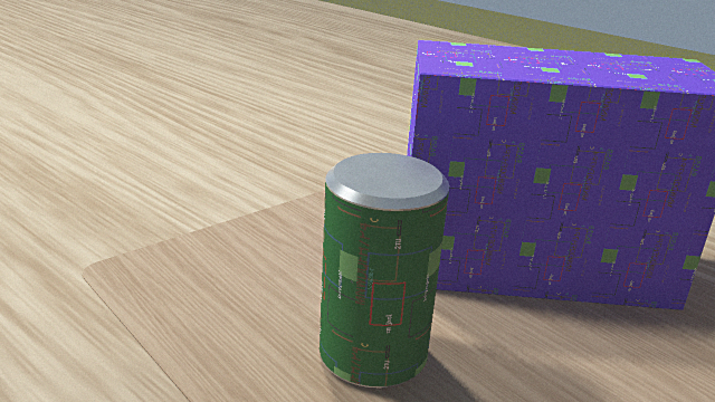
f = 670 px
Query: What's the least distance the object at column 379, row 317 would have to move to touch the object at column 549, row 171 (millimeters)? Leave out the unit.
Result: 45
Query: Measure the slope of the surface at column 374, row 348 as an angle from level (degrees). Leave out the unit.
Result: 90
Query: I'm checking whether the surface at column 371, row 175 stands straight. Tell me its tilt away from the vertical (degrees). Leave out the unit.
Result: 90
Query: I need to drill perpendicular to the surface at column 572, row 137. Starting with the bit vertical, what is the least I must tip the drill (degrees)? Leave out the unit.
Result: 90
